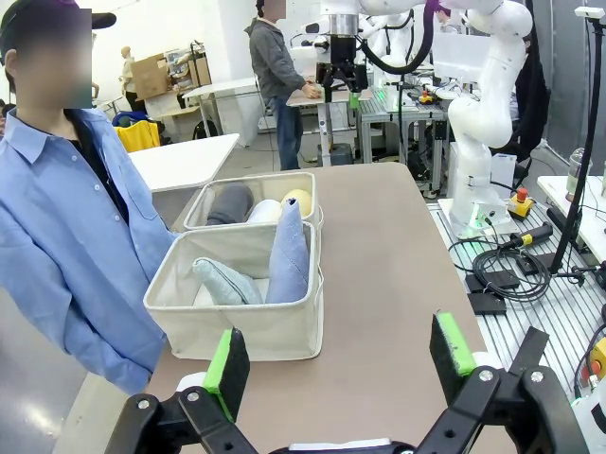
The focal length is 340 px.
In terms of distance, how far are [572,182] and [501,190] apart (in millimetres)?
281

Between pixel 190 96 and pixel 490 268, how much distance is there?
11.675ft

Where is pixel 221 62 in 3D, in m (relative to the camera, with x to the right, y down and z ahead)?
(-0.918, -1.909, 3.495)

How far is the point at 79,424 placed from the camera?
1.276m

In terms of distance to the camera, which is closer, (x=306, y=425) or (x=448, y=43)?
(x=306, y=425)

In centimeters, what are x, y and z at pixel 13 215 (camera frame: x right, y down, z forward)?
(-52.7, -3.0, 46.8)

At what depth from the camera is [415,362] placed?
1.709 feet

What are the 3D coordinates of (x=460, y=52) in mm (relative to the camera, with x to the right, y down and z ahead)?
(1184, -1339, 2134)

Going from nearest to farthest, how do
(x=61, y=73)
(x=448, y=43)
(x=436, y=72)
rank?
(x=61, y=73) < (x=448, y=43) < (x=436, y=72)

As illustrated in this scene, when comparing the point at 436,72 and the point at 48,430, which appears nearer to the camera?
the point at 48,430

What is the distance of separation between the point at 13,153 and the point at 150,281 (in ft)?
1.374

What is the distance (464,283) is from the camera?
32.79 inches

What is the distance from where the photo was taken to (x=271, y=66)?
2.221m

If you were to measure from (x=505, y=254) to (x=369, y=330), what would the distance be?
57.6 centimetres

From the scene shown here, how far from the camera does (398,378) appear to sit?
0.502m

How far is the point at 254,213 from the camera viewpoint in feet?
2.727

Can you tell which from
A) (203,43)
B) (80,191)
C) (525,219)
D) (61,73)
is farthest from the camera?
(203,43)

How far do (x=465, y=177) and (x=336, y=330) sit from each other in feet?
2.176

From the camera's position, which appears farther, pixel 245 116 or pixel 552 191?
pixel 245 116

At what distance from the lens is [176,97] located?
3832mm

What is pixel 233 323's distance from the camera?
1.670 feet

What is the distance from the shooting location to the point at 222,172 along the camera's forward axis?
3.559m

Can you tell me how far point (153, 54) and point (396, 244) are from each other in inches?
170.87
